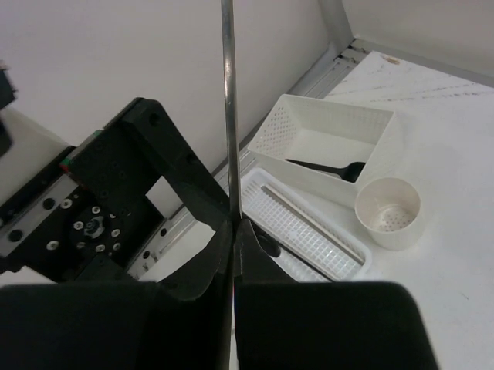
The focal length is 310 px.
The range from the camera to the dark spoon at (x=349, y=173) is 478 mm.
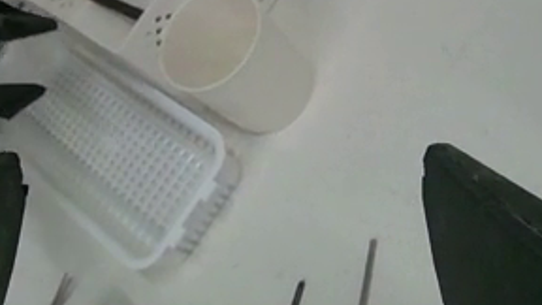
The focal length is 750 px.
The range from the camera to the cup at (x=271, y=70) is 465 mm.
